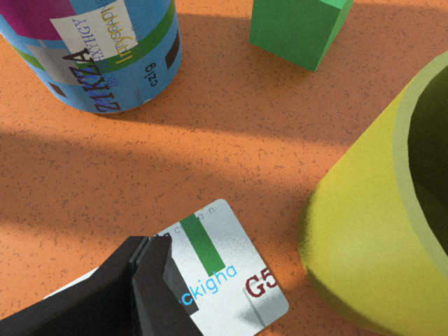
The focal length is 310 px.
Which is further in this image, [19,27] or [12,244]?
[12,244]

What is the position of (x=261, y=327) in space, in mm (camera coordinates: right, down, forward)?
(15, 62, 121)

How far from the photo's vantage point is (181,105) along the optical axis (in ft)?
0.521

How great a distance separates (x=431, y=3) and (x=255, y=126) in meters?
0.138

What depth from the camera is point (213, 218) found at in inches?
5.37

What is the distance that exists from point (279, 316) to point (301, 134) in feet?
0.273

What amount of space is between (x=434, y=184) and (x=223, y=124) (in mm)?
98

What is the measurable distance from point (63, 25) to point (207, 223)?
0.091 metres

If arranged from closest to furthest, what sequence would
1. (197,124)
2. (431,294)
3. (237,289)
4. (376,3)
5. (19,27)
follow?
(431,294)
(19,27)
(237,289)
(197,124)
(376,3)

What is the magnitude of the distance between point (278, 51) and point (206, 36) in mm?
42

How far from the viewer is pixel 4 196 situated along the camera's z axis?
0.460 feet

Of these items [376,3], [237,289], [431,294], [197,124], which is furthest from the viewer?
[376,3]

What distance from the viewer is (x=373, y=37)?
0.578 ft

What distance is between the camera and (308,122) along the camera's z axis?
155 millimetres

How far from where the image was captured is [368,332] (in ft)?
0.398

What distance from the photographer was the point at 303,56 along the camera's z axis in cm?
16.1

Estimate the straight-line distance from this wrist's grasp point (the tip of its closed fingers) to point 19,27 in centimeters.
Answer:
9.2

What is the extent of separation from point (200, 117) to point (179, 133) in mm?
13

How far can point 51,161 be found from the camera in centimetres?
14.7

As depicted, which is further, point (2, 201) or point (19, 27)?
point (2, 201)

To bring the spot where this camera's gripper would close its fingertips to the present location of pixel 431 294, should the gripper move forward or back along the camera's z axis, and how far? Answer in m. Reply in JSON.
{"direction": "back", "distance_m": 0.050}

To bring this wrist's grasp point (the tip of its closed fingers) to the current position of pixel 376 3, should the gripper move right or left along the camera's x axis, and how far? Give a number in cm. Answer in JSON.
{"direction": "right", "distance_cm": 11.7}

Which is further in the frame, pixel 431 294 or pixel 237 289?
pixel 237 289

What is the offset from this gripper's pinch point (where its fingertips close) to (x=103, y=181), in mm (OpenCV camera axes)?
(-31, -28, 36)

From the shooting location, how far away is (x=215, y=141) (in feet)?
0.496

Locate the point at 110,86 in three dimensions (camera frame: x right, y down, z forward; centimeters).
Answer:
(-4.9, -3.5, 13.4)

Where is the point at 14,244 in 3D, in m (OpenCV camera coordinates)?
(-0.090, 0.033, 0.132)
